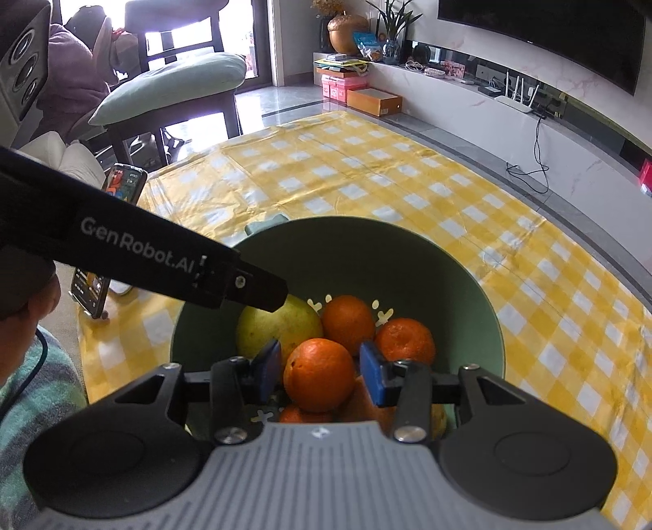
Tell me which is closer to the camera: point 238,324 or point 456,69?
point 238,324

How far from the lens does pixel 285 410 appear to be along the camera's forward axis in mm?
177

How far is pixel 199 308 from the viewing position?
7.32 inches

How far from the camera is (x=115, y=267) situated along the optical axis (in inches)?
2.40

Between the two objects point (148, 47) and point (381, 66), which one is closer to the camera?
point (148, 47)

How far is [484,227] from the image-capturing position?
346 millimetres

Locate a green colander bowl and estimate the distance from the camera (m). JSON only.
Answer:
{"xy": [407, 253], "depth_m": 0.222}

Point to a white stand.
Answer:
(120, 288)

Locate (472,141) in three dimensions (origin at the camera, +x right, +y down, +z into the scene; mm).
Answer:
(838, -736, 1432)

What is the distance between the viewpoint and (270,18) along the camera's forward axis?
1.790m

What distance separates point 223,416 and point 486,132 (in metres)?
1.744

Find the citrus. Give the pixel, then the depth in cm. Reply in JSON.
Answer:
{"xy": [277, 326], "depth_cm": 18.9}

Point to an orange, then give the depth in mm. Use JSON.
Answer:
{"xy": [320, 373], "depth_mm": 158}

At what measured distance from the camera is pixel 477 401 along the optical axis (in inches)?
2.58

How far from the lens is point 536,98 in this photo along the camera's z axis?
1128 millimetres

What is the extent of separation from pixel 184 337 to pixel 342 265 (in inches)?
5.29

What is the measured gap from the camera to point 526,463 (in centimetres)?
3.8

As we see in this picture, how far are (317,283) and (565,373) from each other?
0.256 metres

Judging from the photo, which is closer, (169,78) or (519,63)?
(169,78)

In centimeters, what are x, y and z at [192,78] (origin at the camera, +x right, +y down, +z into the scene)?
(-34.3, -52.2, 64.1)

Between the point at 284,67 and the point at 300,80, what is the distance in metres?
0.198
